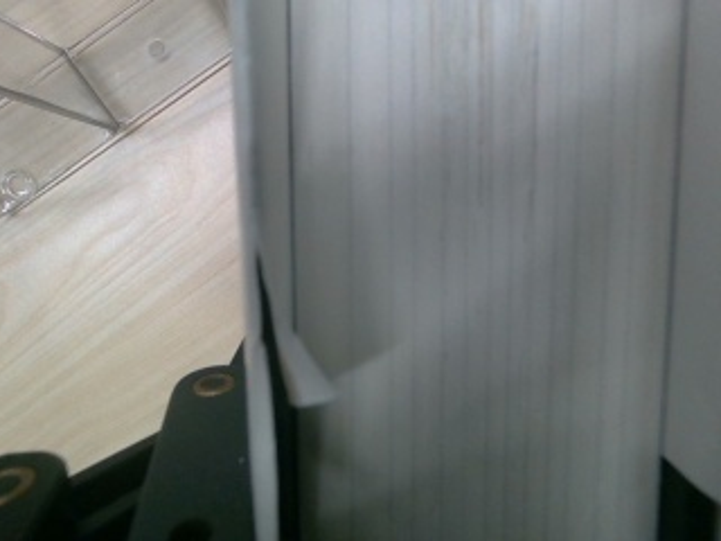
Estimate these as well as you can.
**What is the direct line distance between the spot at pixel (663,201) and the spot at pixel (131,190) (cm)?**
They're about 26.0 cm apart.

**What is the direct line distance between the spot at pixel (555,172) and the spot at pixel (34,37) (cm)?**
They're about 28.4 cm apart.

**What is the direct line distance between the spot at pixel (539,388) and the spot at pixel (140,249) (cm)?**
They're about 25.0 cm apart.

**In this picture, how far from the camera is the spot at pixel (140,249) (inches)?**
Roughly 10.5 in.

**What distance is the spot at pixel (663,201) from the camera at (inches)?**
It's 2.4 in away.

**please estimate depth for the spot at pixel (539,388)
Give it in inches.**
Estimated at 2.5 in.

